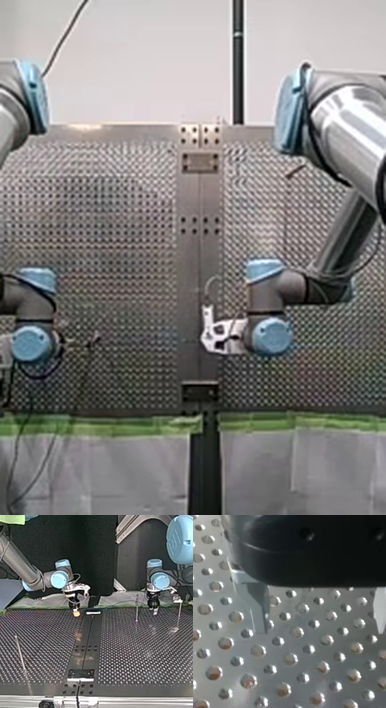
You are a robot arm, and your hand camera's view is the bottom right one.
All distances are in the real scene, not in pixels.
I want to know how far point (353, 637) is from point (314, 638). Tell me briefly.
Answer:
2.6 cm
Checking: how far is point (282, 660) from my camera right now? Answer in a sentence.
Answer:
It's 19.2 cm away.
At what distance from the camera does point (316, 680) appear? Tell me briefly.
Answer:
Depth: 18.8 cm.
